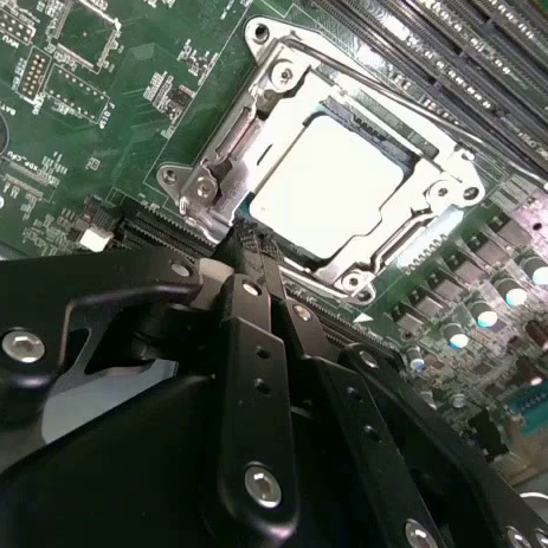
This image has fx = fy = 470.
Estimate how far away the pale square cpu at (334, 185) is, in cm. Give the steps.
Physical size ≈ 4.3 cm
Edge pixels: (292, 242), (367, 141)
Size in pixels = √((367 − 292)² + (242 − 141)²) = 126 px
Depth = focal length × physical size ÷ size in pixels = 470 × 4.3 ÷ 126 = 16.0 cm
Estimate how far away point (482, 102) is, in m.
0.150
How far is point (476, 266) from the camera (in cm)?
17.9
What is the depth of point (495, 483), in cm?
8.9
